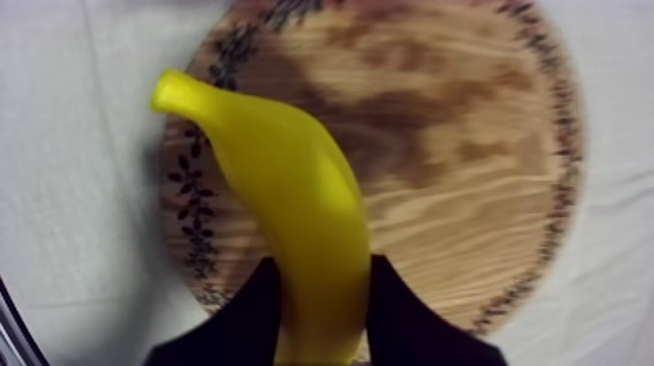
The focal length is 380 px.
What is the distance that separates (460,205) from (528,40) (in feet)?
0.409

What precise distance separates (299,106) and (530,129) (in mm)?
163

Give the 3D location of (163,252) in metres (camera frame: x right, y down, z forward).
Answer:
(-0.108, 0.043, 0.216)

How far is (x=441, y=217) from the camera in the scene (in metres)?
0.249

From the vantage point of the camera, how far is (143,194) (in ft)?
0.667

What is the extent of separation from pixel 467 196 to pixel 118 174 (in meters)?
0.225

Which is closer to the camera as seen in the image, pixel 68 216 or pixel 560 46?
pixel 68 216

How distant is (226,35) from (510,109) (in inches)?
7.32

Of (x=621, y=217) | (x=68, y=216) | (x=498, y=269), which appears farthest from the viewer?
(x=621, y=217)

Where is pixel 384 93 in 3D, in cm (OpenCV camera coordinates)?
(2.8, -5.3, 21.7)

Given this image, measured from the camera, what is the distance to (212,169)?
20.2 centimetres

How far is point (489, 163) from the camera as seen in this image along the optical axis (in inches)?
9.62

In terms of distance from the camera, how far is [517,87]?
9.06 inches

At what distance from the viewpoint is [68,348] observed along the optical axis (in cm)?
22.0

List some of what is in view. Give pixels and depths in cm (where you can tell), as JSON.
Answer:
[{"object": "banana", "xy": [293, 195]}, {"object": "round wooden board", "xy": [467, 175], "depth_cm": 24.4}]

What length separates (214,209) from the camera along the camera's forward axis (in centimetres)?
20.9

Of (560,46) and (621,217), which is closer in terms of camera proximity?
(560,46)

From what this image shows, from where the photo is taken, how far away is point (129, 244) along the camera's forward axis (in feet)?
0.688
